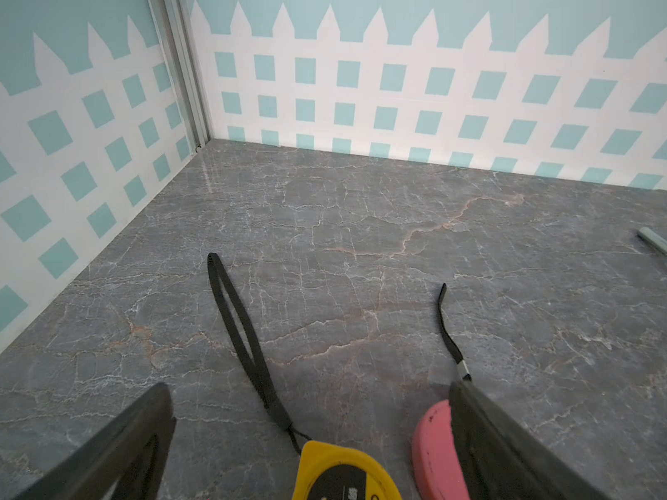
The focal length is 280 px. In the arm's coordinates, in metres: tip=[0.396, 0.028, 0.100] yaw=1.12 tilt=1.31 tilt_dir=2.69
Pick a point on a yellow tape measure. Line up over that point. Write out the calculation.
Yellow tape measure: pixel (340, 473)
Going straight down, the gripper lands at: (306, 457)
Offset right in the image ≈ 0.016 m
Offset up in the image ≈ -0.006 m
Image right, in the arm's axes = (cos(yaw), sin(yaw)) = (cos(1.12), sin(1.12)) = (0.436, 0.900)
Image up, in the arm's axes = (-sin(yaw), cos(yaw)) = (-0.900, 0.436)
Move = offset right · image right + offset up · image up = 0.016 · (0.436, 0.900) + (-0.006) · (-0.900, 0.436) = (0.012, 0.012) m
New position = tip + move = (0.396, 0.028) + (0.012, 0.012) = (0.408, 0.040) m
Distance to move = √(0.012² + 0.012²) = 0.017 m
Lined up before moving (within 0.02 m)? 0.017 < 0.02, so yes
